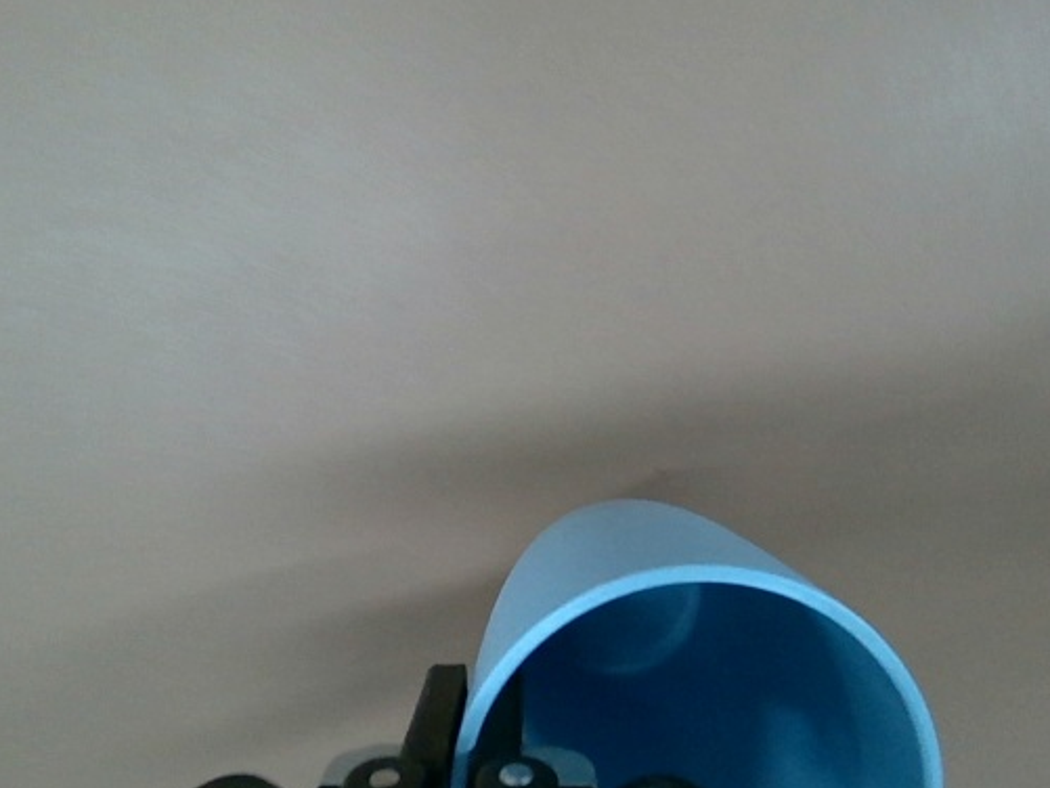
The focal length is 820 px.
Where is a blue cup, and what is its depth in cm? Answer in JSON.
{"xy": [667, 648], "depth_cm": 24.8}
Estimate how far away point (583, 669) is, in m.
0.252
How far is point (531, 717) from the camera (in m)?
0.216
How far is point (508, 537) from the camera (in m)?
0.296
